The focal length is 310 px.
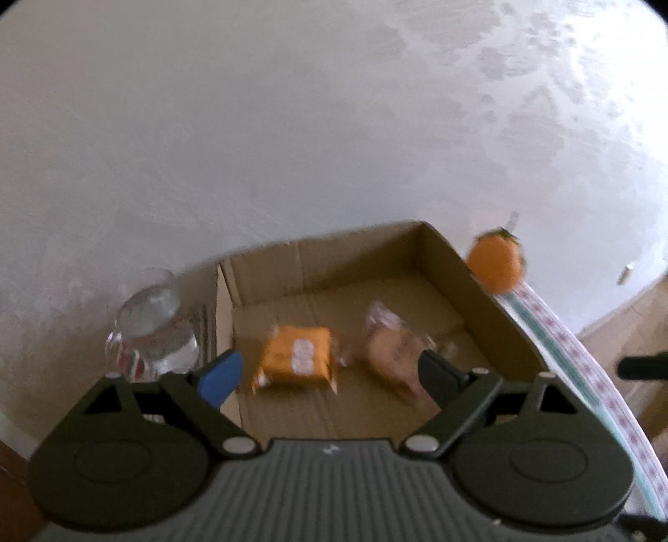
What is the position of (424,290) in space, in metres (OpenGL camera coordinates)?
(0.117, -0.012, -0.372)

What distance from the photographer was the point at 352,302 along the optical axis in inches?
14.33

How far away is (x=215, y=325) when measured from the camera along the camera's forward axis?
9.85 inches

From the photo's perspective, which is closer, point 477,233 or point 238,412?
point 238,412

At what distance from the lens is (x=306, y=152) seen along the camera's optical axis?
293mm

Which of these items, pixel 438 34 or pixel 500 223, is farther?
pixel 500 223

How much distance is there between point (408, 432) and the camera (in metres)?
0.23

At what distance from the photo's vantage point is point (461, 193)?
37.2 centimetres

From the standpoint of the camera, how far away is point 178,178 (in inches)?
10.64

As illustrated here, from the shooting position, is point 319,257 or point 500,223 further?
point 500,223

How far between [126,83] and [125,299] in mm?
212

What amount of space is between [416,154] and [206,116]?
227 mm

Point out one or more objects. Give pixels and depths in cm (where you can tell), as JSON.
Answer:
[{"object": "orange pack", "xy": [299, 359], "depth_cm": 25.6}, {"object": "glass", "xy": [153, 329]}]

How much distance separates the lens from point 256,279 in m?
0.35

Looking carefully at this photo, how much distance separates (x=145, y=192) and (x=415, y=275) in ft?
1.10

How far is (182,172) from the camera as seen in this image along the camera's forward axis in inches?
10.54

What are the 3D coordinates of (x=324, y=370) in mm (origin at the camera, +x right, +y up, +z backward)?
(-4, -75, -251)

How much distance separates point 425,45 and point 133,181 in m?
0.33
